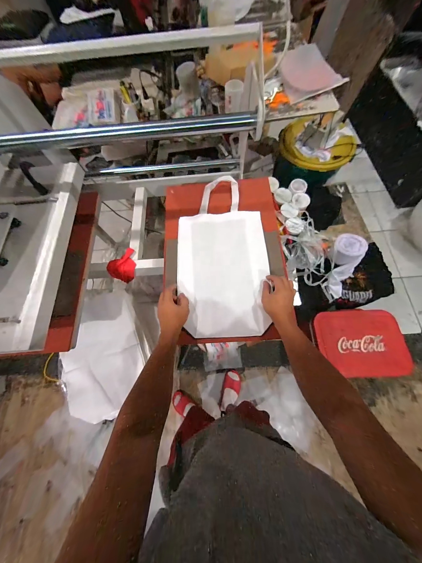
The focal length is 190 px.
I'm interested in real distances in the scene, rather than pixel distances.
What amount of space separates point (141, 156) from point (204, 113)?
82.9 centimetres

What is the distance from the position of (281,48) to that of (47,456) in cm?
296.0

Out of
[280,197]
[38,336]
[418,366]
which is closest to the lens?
[38,336]

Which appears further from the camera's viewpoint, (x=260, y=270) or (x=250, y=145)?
(x=250, y=145)

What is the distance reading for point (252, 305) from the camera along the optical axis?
22.84 inches

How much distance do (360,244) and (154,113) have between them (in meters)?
1.243

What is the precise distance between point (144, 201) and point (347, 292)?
1.132m

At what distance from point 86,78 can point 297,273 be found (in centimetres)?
166.8

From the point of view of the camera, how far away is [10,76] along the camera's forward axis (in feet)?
5.024

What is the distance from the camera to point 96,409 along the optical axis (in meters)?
0.703

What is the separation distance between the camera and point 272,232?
2.118 feet

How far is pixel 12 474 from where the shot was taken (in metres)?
1.251

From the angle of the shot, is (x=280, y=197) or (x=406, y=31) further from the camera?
(x=406, y=31)

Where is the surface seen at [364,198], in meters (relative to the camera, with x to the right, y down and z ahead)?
(1.406, -0.758, 1.754)

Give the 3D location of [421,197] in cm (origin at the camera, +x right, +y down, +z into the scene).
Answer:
(158.1, -62.6, 143.9)

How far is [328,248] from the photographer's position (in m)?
1.131

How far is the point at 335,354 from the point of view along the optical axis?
1.020 metres

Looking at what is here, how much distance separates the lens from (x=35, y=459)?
128.4 cm

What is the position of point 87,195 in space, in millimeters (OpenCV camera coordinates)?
(-461, -323, 717)

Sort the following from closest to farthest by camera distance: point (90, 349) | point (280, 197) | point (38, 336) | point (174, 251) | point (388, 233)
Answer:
point (38, 336), point (174, 251), point (90, 349), point (280, 197), point (388, 233)

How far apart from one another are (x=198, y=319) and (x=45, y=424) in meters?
1.657

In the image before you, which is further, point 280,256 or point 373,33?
point 373,33

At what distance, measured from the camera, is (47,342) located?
51.9 centimetres
